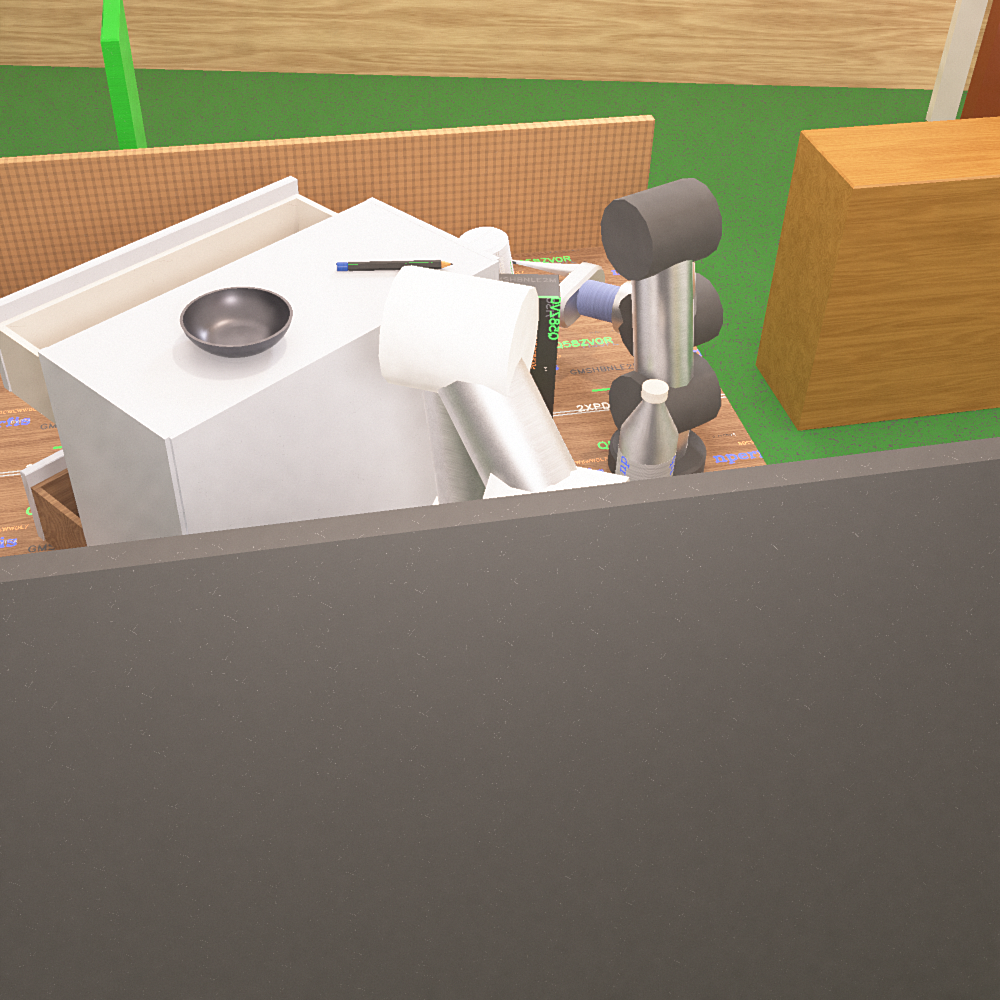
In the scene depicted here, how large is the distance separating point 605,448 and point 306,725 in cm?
98.5

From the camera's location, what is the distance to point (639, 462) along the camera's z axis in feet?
4.82

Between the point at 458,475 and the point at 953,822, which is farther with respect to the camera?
the point at 458,475

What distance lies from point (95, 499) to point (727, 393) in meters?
2.03

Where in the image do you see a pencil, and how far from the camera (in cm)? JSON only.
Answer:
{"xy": [390, 265], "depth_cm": 134.0}

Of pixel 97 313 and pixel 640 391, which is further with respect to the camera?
pixel 640 391

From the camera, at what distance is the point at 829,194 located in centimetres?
264.3

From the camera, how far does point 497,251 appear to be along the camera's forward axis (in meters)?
1.80

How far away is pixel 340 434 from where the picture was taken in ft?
4.25

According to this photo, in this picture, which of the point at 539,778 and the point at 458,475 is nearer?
the point at 539,778

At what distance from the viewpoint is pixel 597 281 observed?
5.775 ft

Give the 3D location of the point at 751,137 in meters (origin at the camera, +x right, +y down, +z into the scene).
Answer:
(0.839, -1.209, 4.170)

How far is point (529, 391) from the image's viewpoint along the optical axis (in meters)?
1.04

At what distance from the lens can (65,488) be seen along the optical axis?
1493mm

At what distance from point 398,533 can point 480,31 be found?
4053mm

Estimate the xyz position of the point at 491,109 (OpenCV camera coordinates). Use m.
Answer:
(-0.029, -1.339, 4.284)

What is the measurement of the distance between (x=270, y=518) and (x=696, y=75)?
368.8cm

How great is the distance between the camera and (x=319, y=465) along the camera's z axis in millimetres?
1293
